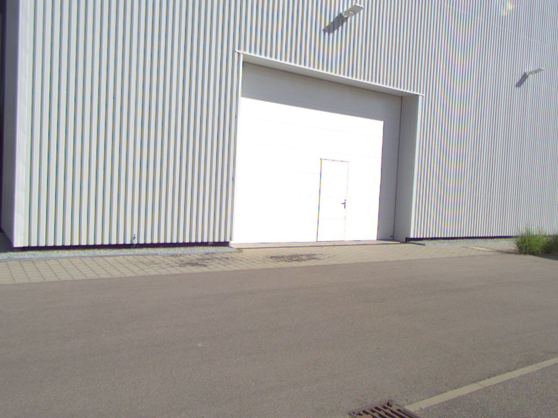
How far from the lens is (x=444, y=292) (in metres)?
7.58

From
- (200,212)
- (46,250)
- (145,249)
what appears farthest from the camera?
(200,212)

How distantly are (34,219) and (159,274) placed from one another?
2.85 m

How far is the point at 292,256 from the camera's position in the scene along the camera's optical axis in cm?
967

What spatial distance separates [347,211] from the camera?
44.8 feet

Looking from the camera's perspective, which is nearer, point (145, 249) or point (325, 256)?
point (145, 249)

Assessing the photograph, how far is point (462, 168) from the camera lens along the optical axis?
1583 cm

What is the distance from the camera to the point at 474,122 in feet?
52.8

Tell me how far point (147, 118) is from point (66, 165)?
1.88 meters

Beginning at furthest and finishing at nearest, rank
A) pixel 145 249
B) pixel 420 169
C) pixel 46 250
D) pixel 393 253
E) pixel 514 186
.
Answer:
pixel 514 186 > pixel 420 169 > pixel 393 253 > pixel 145 249 > pixel 46 250

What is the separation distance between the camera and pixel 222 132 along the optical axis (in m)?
10.2

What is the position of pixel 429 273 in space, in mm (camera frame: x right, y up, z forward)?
(2874, -1205, 9017)

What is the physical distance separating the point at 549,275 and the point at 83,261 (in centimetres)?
925

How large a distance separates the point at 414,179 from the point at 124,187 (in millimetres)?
9133

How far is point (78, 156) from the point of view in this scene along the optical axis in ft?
27.5

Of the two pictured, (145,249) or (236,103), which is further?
(236,103)

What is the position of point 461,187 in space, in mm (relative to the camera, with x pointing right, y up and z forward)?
(6148, 695, 15897)

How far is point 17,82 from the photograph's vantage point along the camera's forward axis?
301 inches

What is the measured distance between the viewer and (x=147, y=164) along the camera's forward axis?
9.22 meters

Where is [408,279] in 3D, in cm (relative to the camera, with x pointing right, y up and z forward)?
(229, -122, 832)

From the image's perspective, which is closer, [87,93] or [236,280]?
[236,280]

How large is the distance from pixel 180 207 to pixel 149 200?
2.40ft

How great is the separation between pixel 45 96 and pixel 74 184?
1652 millimetres
